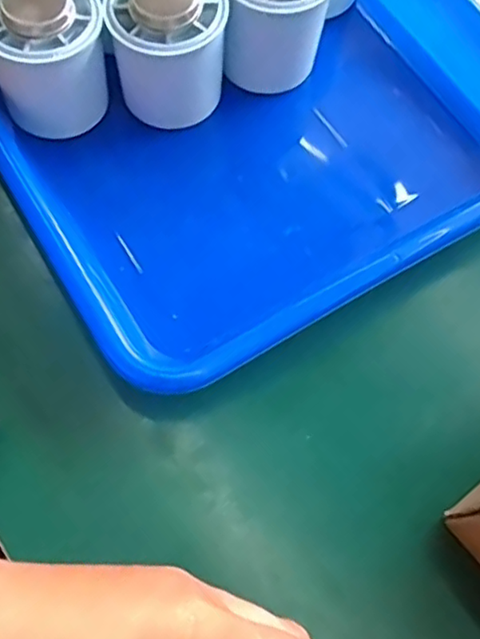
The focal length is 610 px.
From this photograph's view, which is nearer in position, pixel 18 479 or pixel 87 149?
pixel 18 479

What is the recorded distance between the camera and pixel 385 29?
36.0 centimetres

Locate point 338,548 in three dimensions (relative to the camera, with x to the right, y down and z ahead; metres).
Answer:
(0.040, 0.094, 0.247)

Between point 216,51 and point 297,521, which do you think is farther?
point 216,51

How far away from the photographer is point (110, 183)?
0.34 meters

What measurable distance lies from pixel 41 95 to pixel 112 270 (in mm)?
109

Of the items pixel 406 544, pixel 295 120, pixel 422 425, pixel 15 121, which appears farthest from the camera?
pixel 295 120

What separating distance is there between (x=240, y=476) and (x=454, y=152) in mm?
214

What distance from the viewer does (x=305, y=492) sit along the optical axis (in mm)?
258

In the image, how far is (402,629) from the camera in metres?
0.24

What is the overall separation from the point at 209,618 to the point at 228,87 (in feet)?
0.84

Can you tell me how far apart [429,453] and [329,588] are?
0.07m

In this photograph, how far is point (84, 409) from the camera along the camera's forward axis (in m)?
0.27

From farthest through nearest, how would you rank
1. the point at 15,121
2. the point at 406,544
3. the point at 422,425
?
the point at 15,121, the point at 422,425, the point at 406,544

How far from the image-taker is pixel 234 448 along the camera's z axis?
0.870ft

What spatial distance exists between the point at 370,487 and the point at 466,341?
0.290 ft

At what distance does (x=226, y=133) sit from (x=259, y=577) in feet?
0.75

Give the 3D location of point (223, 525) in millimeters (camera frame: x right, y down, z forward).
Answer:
(-7, 85, 249)

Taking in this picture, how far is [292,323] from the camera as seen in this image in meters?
0.26

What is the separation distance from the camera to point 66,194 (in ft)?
1.08

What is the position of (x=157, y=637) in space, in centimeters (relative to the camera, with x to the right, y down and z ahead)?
(-2.4, 9.2, 17.0)

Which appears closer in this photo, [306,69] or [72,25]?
[72,25]

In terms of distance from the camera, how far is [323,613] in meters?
0.24
